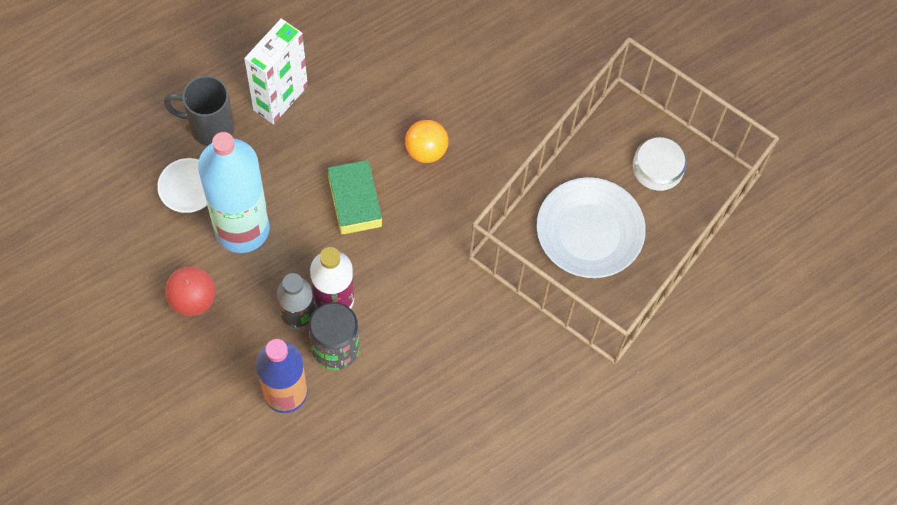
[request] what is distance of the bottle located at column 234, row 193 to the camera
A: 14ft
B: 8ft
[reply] B
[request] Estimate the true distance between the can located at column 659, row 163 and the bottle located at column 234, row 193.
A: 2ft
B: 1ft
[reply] A
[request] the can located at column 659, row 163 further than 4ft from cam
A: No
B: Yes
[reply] B
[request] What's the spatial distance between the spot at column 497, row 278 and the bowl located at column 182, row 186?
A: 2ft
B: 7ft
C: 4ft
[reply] A
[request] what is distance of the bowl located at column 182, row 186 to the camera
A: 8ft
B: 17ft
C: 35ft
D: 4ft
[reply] A
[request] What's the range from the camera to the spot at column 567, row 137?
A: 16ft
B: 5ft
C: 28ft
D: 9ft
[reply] D
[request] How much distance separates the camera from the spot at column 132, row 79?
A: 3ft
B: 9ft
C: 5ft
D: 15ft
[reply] B
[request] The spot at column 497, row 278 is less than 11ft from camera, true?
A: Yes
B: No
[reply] A
